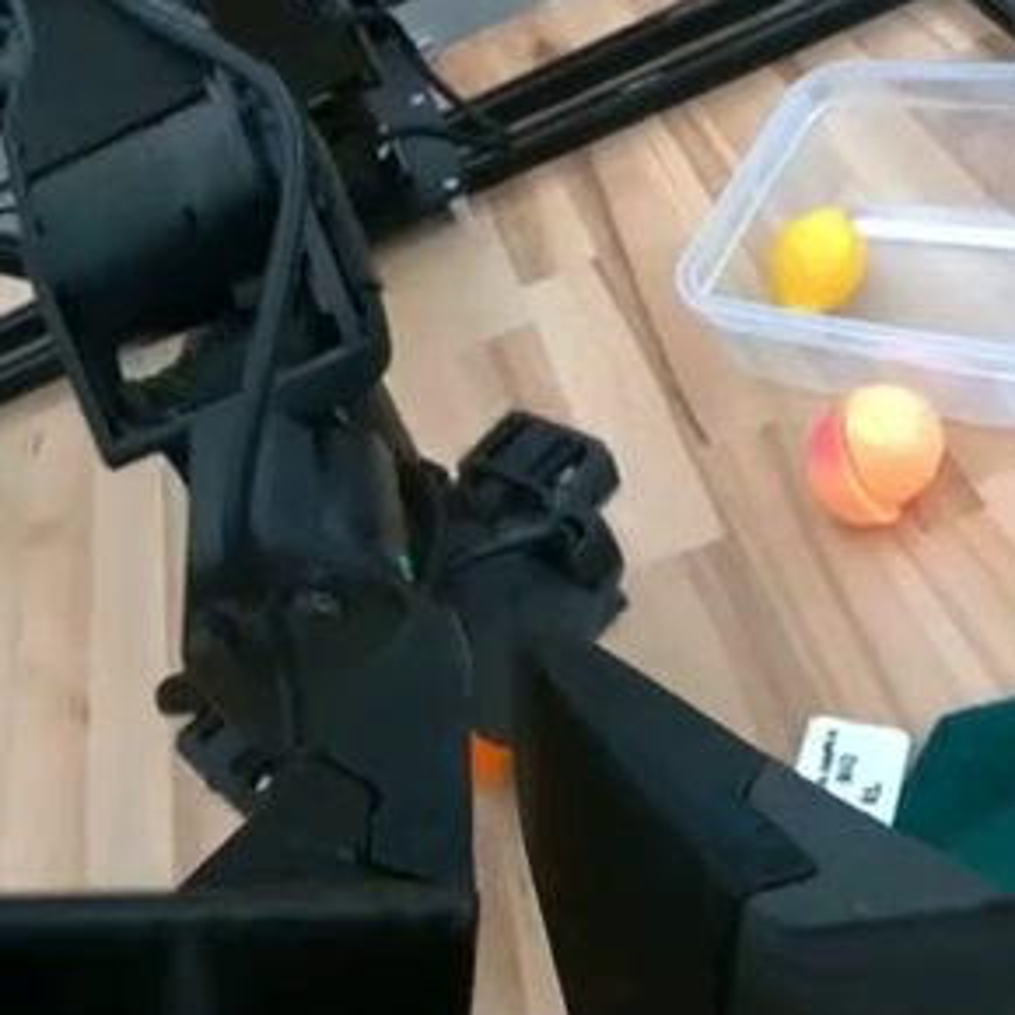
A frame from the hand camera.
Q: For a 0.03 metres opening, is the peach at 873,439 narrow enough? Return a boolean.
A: False
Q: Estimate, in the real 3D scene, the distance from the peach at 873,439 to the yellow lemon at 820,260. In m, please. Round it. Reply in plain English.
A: Just about 0.11 metres.
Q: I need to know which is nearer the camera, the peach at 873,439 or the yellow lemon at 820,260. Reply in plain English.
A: Going with the peach.
